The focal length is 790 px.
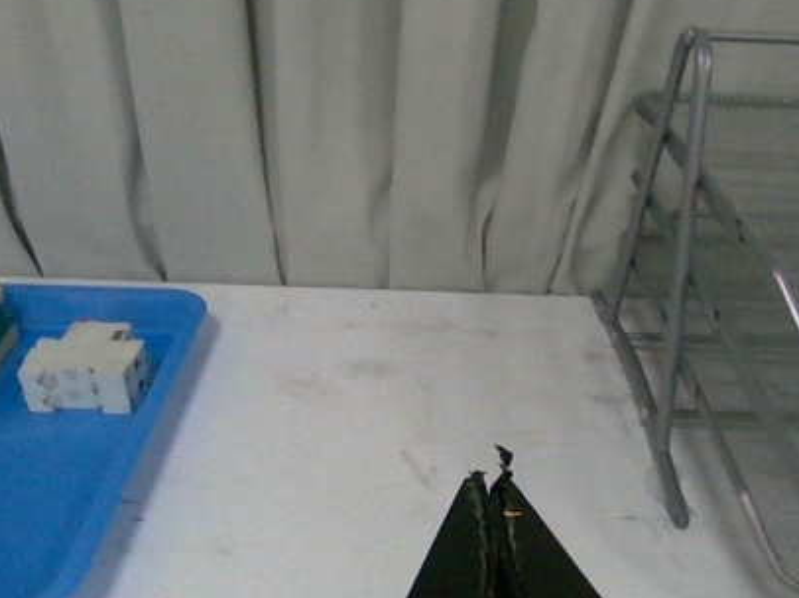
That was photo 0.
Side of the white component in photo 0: left.
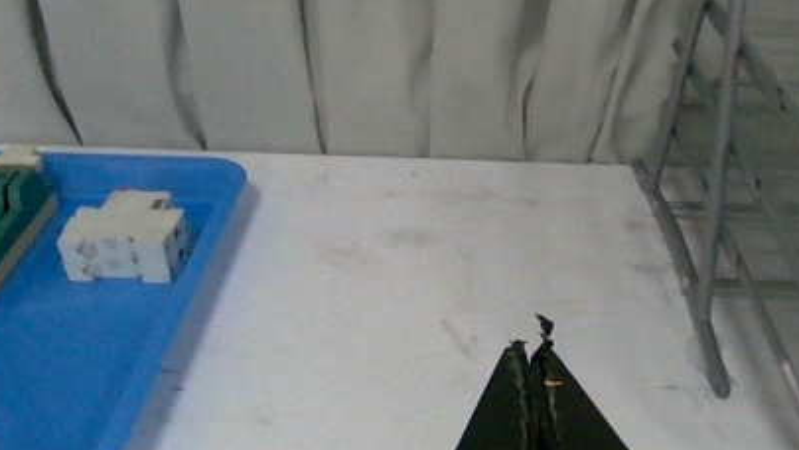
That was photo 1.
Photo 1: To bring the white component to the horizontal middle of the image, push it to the right.
